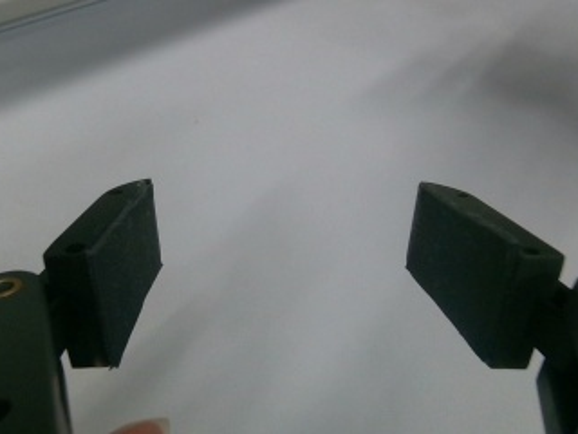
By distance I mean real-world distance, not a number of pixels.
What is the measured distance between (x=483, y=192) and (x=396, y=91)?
0.257 ft

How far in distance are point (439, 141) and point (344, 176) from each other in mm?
72

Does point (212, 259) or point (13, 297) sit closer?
point (13, 297)

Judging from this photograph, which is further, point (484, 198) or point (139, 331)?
point (484, 198)

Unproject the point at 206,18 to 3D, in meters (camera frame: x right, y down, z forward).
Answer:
(-0.049, -0.117, 0.229)

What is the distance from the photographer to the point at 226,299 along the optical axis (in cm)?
15.1

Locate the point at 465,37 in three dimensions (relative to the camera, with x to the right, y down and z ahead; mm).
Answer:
(129, -132, 298)

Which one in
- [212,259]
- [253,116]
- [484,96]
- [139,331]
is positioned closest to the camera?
[139,331]

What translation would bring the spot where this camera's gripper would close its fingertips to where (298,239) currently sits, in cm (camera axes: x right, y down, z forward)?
(0.8, 1.4, 6.6)

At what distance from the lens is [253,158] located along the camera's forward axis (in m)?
0.19

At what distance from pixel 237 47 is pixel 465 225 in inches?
7.10

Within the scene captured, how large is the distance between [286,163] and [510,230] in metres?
0.12

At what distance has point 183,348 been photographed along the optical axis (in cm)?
13.7

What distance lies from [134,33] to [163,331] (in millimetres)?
162

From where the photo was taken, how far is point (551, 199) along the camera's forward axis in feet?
0.77

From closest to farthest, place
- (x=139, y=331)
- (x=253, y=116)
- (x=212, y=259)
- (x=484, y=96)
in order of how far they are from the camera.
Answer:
(x=139, y=331) → (x=212, y=259) → (x=253, y=116) → (x=484, y=96)

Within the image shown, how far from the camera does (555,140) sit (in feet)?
0.87

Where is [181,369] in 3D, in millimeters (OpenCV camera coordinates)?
(-38, 53, 134)

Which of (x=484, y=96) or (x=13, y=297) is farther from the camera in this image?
(x=484, y=96)

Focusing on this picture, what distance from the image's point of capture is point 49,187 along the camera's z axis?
5.97 inches

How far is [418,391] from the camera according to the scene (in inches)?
6.12

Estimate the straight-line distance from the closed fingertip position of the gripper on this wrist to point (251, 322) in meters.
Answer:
0.06

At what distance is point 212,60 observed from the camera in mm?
213

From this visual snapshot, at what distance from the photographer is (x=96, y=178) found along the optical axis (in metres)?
0.16

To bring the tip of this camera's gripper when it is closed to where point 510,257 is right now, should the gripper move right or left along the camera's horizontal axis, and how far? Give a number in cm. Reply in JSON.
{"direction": "right", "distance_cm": 4.6}

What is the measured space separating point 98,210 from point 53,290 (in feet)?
0.07

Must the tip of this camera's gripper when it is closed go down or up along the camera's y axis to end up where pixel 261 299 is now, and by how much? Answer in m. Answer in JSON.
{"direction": "down", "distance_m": 0.037}
